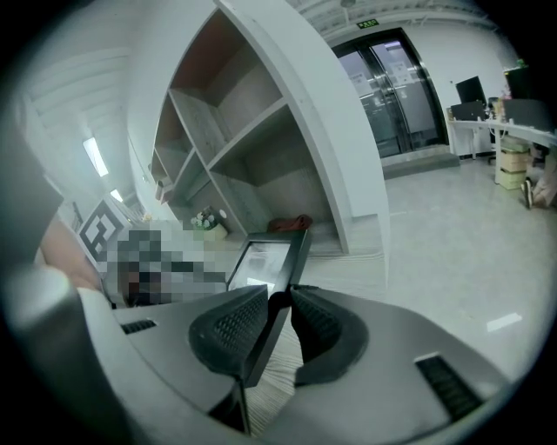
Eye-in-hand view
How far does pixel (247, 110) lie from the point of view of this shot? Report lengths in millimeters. 289 mm
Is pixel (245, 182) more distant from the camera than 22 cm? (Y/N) Y
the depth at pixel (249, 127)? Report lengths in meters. 0.189 m
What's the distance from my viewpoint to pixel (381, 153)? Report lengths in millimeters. 2086 mm
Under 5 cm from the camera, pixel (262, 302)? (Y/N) N
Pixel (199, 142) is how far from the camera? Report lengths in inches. 11.0 in
